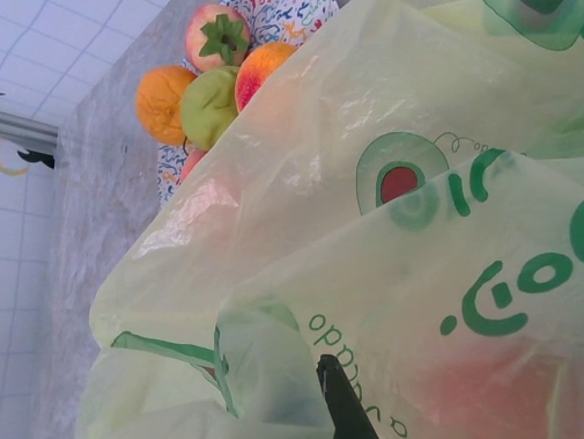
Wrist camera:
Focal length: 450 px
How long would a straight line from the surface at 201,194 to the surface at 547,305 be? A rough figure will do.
151 millimeters
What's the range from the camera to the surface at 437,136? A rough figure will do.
188 millimeters
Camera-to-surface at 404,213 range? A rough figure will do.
165 millimeters
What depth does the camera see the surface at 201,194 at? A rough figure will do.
217 millimeters
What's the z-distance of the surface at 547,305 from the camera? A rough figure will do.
145 millimeters
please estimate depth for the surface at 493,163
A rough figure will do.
163 millimeters
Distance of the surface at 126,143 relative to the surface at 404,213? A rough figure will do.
495 millimeters
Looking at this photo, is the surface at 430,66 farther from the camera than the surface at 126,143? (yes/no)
no
